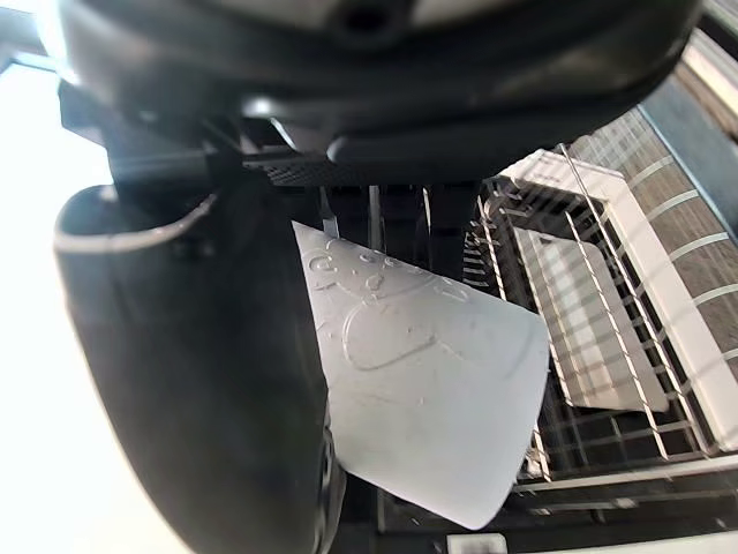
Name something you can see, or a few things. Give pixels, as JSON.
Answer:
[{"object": "rack", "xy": [600, 335]}, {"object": "cup", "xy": [427, 387]}]

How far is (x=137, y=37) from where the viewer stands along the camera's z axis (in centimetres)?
4.0

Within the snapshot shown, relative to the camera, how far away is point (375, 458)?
0.086 m

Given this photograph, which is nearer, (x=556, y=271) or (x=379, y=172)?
(x=379, y=172)

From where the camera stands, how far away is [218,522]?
5.8cm

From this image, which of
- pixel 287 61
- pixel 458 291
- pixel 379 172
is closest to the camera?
pixel 287 61

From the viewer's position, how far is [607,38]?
41mm

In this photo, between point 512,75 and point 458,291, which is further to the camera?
point 458,291

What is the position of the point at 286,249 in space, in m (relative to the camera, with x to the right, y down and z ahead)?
(-0.016, -0.006, 0.064)

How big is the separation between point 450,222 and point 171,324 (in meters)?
0.101

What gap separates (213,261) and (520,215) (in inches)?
24.90

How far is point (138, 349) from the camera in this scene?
50mm

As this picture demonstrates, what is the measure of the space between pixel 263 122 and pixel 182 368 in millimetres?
43

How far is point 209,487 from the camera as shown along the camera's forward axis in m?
0.056

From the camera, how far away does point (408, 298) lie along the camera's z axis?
0.101 meters

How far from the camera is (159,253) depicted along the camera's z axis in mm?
49

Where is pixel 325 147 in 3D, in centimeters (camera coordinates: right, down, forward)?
(-0.8, -2.2, 5.6)

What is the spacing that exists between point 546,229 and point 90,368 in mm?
667
